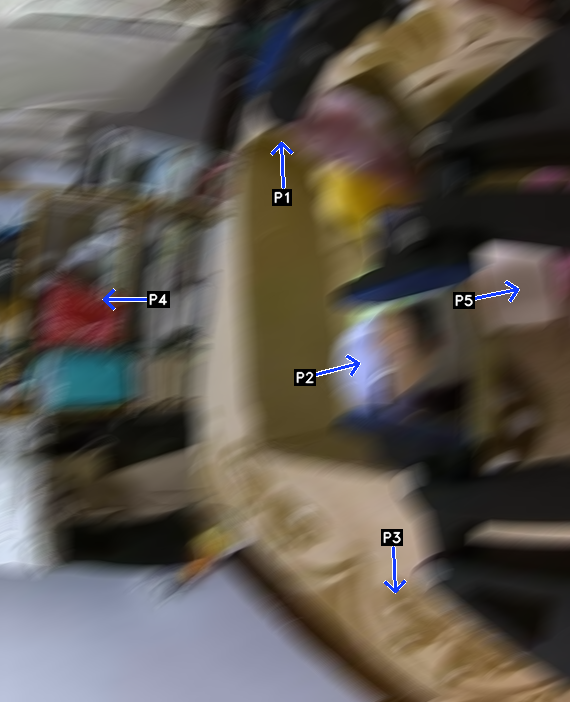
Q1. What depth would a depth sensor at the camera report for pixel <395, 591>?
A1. Depth: 0.242 metres.

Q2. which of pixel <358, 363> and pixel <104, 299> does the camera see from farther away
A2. Pixel <104, 299> is deeper.

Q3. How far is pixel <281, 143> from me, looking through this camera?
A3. Roughly 0.241 metres.

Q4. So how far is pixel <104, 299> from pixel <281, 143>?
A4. Looks like 0.841 metres.

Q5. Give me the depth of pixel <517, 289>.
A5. Somewhere near 0.156 metres.

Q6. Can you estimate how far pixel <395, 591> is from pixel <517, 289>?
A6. I get 0.285 metres.

